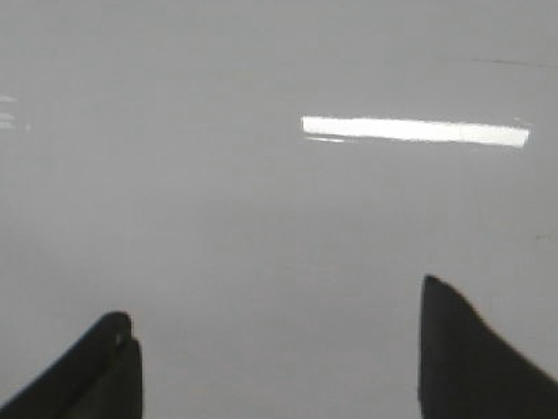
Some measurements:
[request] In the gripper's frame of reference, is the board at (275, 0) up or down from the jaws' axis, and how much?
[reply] up 2.8 centimetres
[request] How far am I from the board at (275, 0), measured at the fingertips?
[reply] 30.9 centimetres
